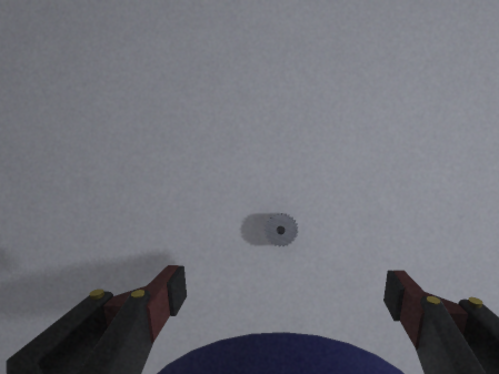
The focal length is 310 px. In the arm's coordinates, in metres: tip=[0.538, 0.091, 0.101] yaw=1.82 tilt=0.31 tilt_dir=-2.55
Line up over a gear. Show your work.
Gear: pixel (275, 231)
Where the gripper would land: (298, 254)
Gap right in the picture ≈ -0.016 m
Gap up in the picture ≈ 0.018 m
Picture right, in the arm's axes = (cos(yaw), sin(yaw)) = (cos(1.82), sin(1.82)) = (-0.247, 0.969)
Picture up, in the arm's axes = (-sin(yaw), cos(yaw)) = (-0.969, -0.247)
Move = gap right · picture right + gap up · picture up = -0.016 · (-0.247, 0.969) + 0.018 · (-0.969, -0.247) = (-0.013, -0.020) m
New position = tip + move = (0.538, 0.091) + (-0.013, -0.020) = (0.525, 0.071) m
Distance to move = √((-0.013)² + (-0.020)²) = 0.024 m
Lined up to begin with (within 0.02 m)? 0.024 ≥ 0.02, so no
